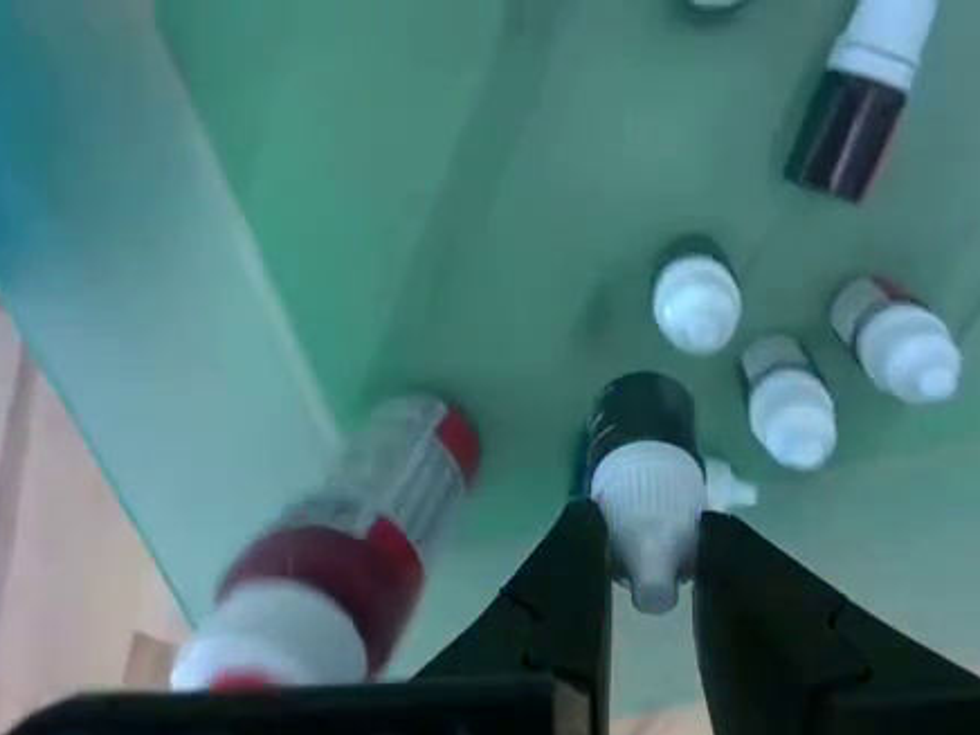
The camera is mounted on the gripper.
Q1. Looking at the frame, which way is the red bottle from the white cap at pixel x=693, y=295, up or down?
A. up B. down
A1. B

Q2. left or right: which way does the red bottle go to reach the white cap at pixel x=693, y=295?
A. left B. right
A2. B

Q3. Is the 2 inches finger gap too small to fit the white cap at pixel x=693, y=295?
A. Yes B. No
A3. B

